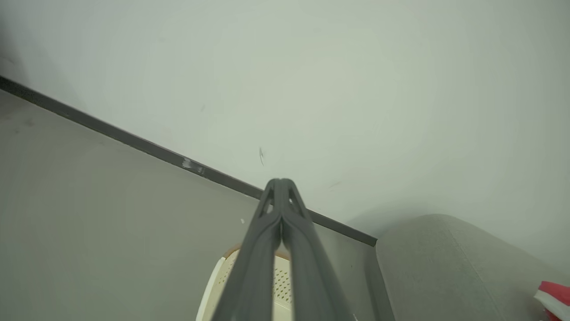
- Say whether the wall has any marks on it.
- Yes, a few small marks.
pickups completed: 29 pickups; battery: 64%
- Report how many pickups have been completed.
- 29 pickups
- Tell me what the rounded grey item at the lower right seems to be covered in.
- It seems to be covered in grey fabric.
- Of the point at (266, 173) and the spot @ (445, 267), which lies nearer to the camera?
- the spot @ (445, 267)
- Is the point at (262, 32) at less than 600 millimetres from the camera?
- yes
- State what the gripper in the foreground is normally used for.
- It is normally used for grasping and holding objects.
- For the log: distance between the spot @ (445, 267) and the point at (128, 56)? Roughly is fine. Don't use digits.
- eight hundred seventy-three millimetres
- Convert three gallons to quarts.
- Three gallons is 12 quarts.
